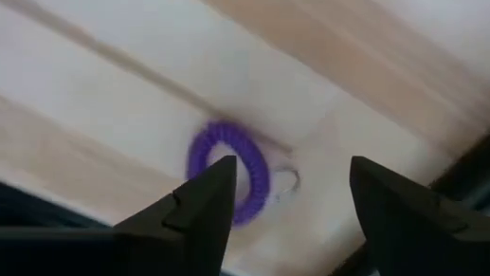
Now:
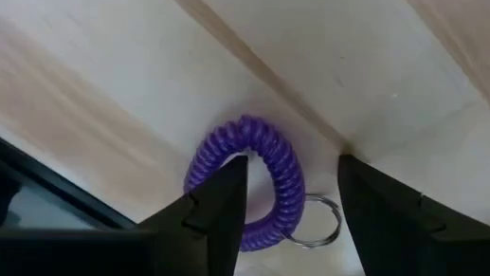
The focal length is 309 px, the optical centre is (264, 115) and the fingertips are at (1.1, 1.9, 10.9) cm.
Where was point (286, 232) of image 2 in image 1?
[262, 204]
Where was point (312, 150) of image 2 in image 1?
[262, 137]
